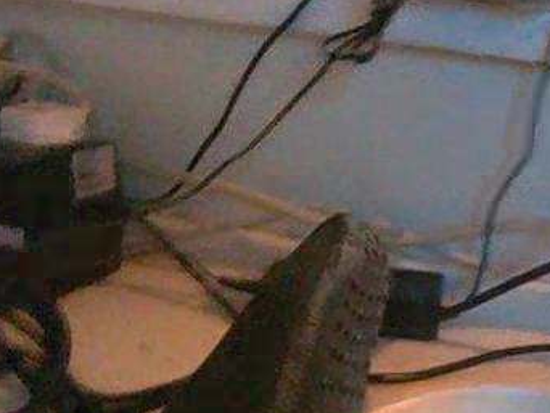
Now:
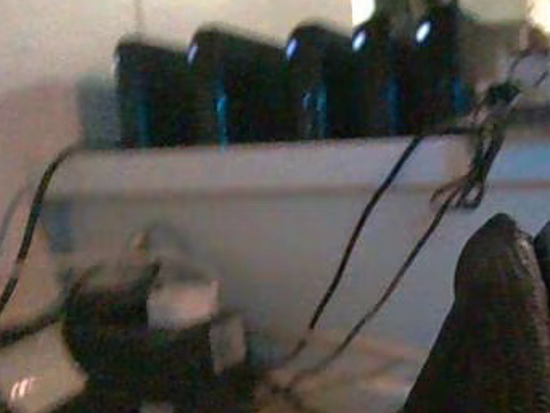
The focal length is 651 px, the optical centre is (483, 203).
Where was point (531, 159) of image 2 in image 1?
[439, 24]
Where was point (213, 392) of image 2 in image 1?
[71, 221]
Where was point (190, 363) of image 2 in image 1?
[46, 188]
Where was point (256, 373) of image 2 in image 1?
[124, 208]
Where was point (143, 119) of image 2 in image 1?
out of view
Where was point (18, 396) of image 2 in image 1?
out of view
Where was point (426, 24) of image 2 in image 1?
out of view
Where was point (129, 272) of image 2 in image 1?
out of view
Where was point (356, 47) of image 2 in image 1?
out of view
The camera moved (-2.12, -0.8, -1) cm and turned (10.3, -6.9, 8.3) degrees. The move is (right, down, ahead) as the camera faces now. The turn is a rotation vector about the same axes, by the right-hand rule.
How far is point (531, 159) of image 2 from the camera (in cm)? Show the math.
Same point in image 1: (439, 24)
Lens distortion: small
Without the rotation = (439, 24) rotated by (-10.3, 6.9, -8.3) degrees = (501, 148)
Parallax in x = 501 - 531 = -30 px
Pixels from centre = 501 - 483 = 18 px
Depth = (focal length * move right - pixels from centre * move ahead) / parallax = (651 * (-2.12) - 18 * (-1)) / (-30) = (-1380.12 - (-18)) / (-30) = -1362.12 / (-30) = 45.4 cm
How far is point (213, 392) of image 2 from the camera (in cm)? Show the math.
Same point in image 1: (71, 221)
Lens distortion: small
Without the rotation = (71, 221) rotated by (-10.3, 6.9, -8.3) degrees = (178, 387)
Parallax in x = 178 - 213 = -35 px
Pixels from centre = 178 - 483 = -305 px
Depth = (focal length * move right - pixels from centre * move ahead) / parallax = (651 * (-2.12) - (-305) * (-1)) / (-35) = (-1380.12 - 305) / (-35) = -1685.12 / (-35) = 48.1 cm
